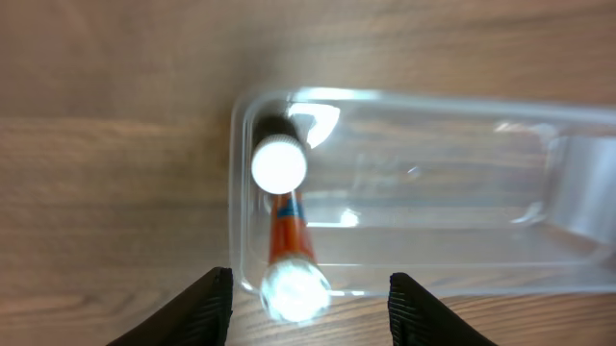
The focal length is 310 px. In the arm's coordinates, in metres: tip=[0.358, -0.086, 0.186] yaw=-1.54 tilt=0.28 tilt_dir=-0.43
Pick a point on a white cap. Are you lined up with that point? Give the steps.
White cap: pixel (279, 157)
Spot straight below the gripper: (281, 167)
Gap right in the image ≈ -0.005 m
Gap up in the image ≈ 0.027 m
Image right, in the arm's axes = (cos(yaw), sin(yaw)) = (cos(-1.54), sin(-1.54)) = (0.031, -1.000)
Image up, in the arm's axes = (-sin(yaw), cos(yaw)) = (1.000, 0.031)
Move = gap right × image right + gap up × image up = -0.005 × (0.031, -1.000) + 0.027 × (1.000, 0.031) = (0.027, 0.006) m
Goal = tip + move = (0.358, -0.086) + (0.027, 0.006) = (0.385, -0.080) m
Distance to move = √(0.027² + 0.006²) = 0.028 m
Lined up (within 0.02 m)? 0.028 ≥ 0.02, so no
